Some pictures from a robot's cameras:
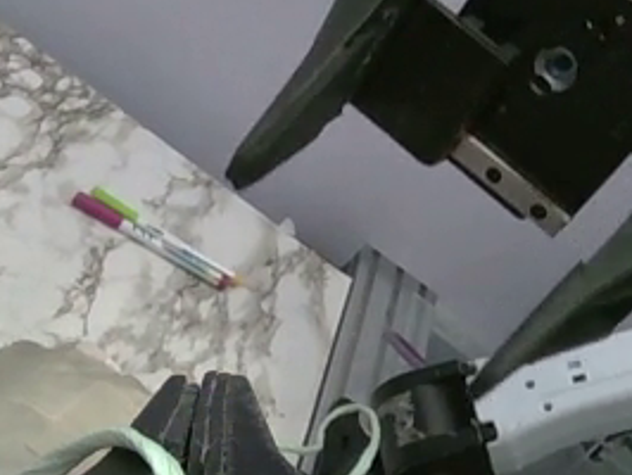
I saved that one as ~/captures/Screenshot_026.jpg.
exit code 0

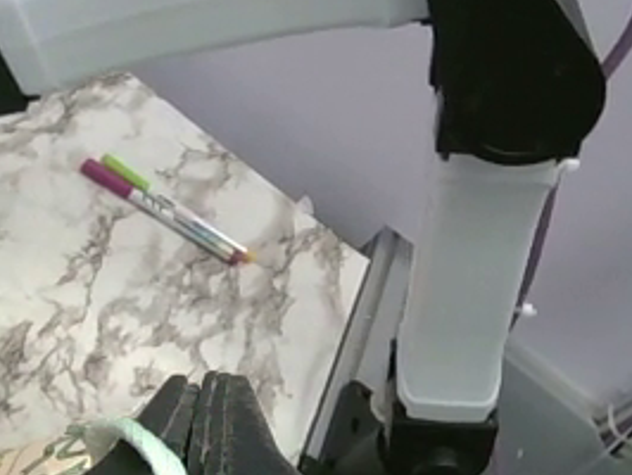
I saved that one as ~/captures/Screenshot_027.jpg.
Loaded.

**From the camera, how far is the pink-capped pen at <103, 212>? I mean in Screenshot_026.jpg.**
72.0cm

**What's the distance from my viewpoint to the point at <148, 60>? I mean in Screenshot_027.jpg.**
39.7cm

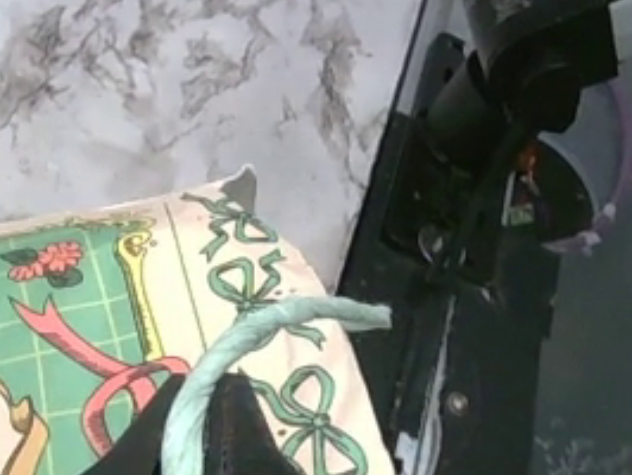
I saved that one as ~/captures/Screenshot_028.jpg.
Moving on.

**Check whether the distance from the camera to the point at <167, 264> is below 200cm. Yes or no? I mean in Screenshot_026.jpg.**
yes

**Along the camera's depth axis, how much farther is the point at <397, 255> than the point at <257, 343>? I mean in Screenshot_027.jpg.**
18.4cm

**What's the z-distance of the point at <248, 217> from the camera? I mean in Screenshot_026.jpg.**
84.4cm

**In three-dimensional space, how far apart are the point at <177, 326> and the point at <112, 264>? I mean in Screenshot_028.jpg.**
2.3cm

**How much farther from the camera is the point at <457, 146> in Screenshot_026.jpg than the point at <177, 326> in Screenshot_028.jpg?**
12.4cm

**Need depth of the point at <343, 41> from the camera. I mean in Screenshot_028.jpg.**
62.4cm

